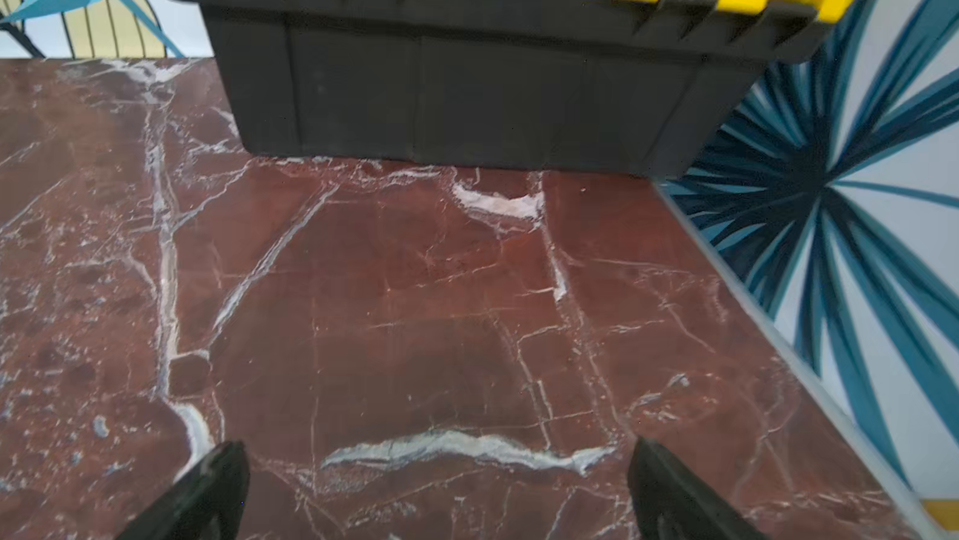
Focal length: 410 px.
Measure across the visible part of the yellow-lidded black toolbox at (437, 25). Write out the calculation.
Real size: about 32.5 cm
Edge pixels: (206, 25), (835, 25)
Size in pixels = 835 - 206 = 629 px
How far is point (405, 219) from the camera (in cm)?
26.6
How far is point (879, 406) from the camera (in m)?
0.249
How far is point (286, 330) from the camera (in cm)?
20.9
